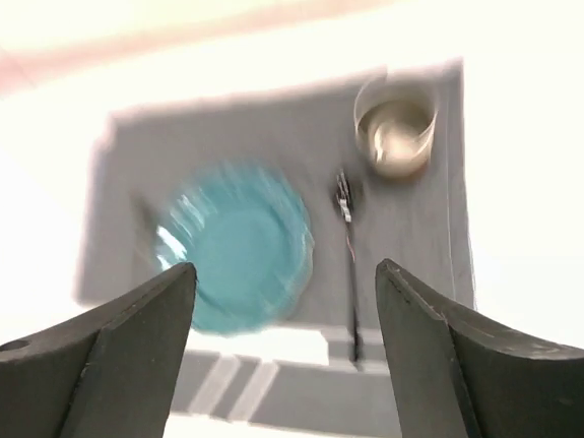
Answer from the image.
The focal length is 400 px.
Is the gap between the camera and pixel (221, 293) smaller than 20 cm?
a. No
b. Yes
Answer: a
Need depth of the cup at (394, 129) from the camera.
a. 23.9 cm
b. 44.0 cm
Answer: b
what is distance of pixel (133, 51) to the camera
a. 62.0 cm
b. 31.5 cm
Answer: a
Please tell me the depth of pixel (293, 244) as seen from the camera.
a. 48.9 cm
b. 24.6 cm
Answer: a
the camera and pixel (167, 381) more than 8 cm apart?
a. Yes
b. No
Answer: a
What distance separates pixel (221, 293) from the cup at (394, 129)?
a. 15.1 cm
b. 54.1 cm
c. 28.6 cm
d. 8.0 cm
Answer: c
